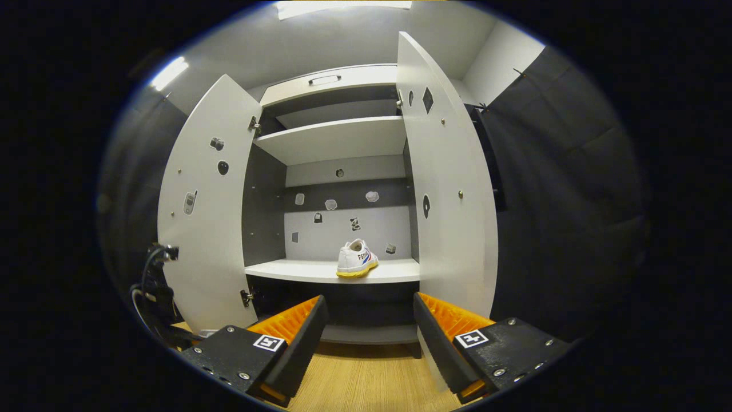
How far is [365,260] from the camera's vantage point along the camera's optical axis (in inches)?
15.99

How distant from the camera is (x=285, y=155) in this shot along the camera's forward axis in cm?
63.8

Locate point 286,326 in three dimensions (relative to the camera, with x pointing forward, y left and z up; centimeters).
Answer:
(8.9, 5.3, -8.7)

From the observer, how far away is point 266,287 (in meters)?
0.518

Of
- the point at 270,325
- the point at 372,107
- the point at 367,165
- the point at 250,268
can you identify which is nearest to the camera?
the point at 270,325

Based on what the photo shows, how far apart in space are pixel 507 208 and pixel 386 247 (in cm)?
66.5

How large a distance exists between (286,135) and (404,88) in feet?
1.233

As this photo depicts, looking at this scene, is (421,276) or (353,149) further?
(353,149)

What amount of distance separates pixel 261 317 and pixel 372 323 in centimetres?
36.4

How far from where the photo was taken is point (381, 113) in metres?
0.636

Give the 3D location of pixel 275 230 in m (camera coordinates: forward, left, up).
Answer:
(0.644, 0.356, -0.087)

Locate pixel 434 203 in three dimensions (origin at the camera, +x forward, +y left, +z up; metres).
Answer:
(0.254, -0.099, 0.012)

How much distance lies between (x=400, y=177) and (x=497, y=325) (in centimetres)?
69.7

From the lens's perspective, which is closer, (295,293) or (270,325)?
(270,325)

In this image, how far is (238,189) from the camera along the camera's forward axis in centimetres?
42.3

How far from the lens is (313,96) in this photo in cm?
48.5

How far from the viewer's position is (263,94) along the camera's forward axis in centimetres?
47.9

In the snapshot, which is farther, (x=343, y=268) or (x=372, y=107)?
(x=372, y=107)

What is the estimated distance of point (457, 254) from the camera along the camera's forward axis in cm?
17.5

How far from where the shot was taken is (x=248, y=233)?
47.8 cm

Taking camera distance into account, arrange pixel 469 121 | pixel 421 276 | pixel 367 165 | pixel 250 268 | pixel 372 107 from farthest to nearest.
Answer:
pixel 367 165 → pixel 372 107 → pixel 250 268 → pixel 421 276 → pixel 469 121

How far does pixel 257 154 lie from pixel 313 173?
277mm

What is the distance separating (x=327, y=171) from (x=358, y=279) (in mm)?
533
